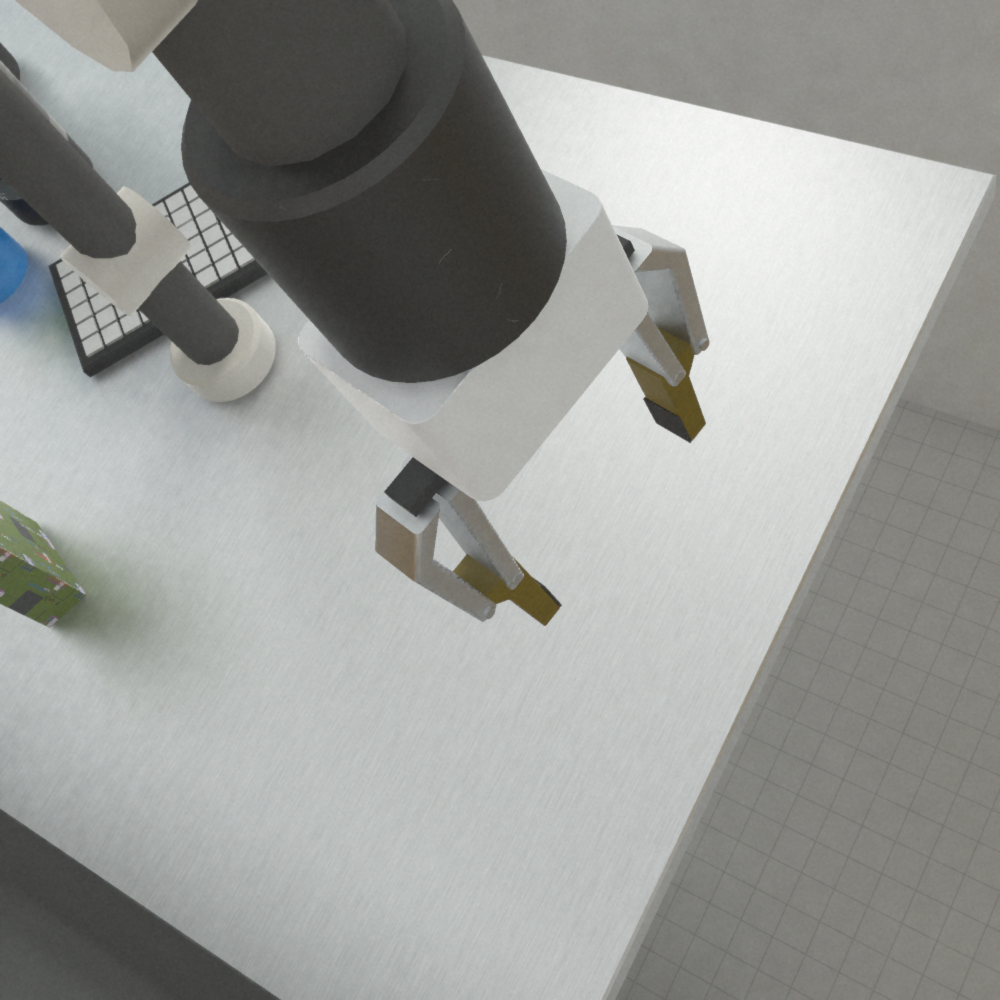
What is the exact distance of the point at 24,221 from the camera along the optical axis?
1.155m

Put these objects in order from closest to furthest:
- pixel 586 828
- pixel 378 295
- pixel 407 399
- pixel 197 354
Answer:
pixel 378 295 → pixel 407 399 → pixel 586 828 → pixel 197 354

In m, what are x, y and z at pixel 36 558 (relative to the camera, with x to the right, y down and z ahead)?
(-0.350, 0.044, 0.935)

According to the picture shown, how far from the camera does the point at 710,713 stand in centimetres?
79.6

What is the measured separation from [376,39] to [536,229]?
0.066 m

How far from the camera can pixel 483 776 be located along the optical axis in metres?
0.823

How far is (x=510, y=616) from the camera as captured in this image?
0.863m

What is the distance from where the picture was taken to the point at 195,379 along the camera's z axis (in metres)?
0.982

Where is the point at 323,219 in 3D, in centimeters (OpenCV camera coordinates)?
(-3.8, -6.0, 26.5)

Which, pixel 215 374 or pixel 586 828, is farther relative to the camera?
pixel 215 374

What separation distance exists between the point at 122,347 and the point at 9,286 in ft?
0.523

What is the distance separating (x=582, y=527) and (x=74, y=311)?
0.506m

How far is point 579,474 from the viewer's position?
890 millimetres

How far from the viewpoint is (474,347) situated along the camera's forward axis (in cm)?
31.3

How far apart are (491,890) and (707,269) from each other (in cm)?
47.2

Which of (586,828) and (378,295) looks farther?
(586,828)

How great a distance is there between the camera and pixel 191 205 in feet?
3.550

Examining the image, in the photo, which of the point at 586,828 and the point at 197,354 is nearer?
the point at 586,828

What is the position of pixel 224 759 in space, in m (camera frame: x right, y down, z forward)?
(-0.197, 0.185, 0.883)

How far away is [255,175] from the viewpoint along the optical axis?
27.1 centimetres

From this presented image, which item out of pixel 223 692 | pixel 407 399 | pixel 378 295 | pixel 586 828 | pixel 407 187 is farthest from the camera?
pixel 223 692

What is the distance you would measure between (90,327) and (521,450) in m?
0.800

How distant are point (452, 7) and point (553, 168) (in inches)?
29.51
